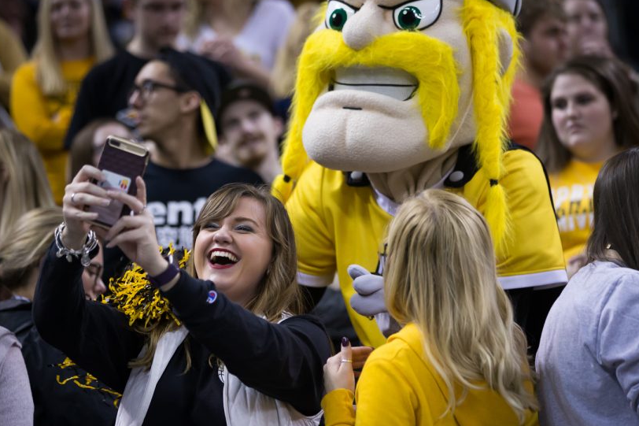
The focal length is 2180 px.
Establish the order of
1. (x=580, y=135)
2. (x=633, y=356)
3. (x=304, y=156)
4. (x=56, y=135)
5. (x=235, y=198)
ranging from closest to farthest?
(x=633, y=356)
(x=235, y=198)
(x=304, y=156)
(x=580, y=135)
(x=56, y=135)

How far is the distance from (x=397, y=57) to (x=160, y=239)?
285cm

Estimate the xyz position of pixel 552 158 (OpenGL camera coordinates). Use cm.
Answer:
(102, 24, -954)

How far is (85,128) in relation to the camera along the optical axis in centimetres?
1016

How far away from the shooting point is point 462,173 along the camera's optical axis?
665 centimetres

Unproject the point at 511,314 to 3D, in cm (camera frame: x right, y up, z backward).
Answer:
(47, -25, -539)

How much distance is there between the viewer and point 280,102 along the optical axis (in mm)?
11774

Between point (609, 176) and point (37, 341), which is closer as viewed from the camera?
point (609, 176)

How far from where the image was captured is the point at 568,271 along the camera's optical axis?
27.5 feet

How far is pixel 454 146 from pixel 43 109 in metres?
5.06

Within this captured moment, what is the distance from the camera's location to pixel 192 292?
16.2ft

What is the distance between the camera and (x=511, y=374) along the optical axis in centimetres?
514

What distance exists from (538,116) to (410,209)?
526 cm

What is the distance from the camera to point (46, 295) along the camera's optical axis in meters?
5.19

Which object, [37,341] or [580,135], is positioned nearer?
[37,341]

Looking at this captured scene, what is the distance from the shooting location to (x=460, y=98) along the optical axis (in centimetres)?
657

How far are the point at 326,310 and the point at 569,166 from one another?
2.12 metres

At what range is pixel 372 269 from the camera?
22.1ft

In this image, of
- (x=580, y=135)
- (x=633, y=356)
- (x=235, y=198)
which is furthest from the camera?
(x=580, y=135)

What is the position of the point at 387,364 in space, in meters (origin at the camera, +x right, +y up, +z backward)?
(0.16, -0.36, -5.14)

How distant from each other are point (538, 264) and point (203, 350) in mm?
1254

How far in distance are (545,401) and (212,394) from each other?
85 cm
